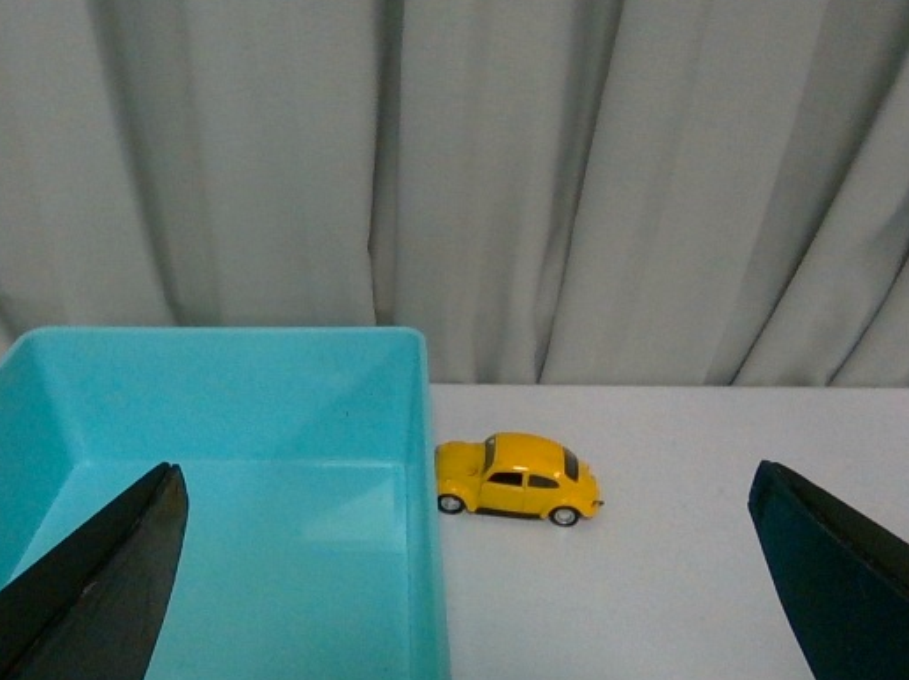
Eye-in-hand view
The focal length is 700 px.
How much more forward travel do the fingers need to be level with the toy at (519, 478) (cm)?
23.4 cm
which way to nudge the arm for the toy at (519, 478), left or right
right
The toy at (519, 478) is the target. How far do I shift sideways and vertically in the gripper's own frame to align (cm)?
6.5 cm right and 21.8 cm down
